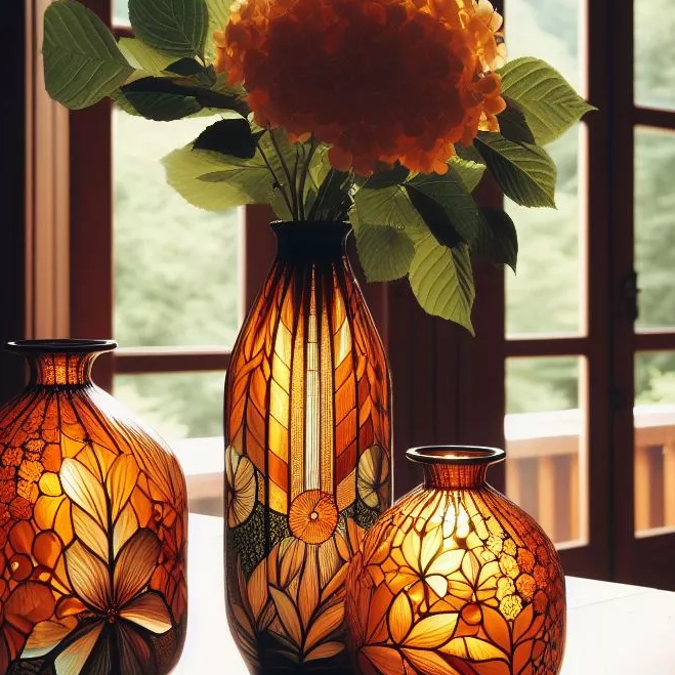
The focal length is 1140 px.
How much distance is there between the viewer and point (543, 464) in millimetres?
2510

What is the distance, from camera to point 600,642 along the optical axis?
32.5 inches

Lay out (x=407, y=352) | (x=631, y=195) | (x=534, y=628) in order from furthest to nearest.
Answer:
(x=631, y=195)
(x=407, y=352)
(x=534, y=628)

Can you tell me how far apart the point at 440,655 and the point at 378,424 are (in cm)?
16

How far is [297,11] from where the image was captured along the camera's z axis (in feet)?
2.02

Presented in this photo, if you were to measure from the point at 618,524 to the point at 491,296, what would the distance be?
0.69 meters

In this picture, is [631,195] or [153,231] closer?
[153,231]

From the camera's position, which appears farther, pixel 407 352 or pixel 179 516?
pixel 407 352

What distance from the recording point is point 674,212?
270 centimetres

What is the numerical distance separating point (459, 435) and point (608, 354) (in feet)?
1.97

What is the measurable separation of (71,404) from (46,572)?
3.7 inches

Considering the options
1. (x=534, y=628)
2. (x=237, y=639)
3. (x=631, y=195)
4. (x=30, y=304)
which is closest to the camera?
(x=534, y=628)

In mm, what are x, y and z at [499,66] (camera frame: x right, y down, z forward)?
(97, -164, 681)

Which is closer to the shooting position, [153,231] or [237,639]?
[237,639]

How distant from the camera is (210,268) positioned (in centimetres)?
207

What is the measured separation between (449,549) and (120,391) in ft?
4.71

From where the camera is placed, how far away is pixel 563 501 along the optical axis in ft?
8.39

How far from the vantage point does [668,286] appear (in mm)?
2698

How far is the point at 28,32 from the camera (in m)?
1.71

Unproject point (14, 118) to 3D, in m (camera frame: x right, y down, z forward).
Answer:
(-0.48, -0.33, 1.69)

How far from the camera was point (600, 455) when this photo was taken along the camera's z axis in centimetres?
257

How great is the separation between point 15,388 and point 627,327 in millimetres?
1453

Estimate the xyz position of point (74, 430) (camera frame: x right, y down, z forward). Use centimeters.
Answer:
(-14, 5, 61)
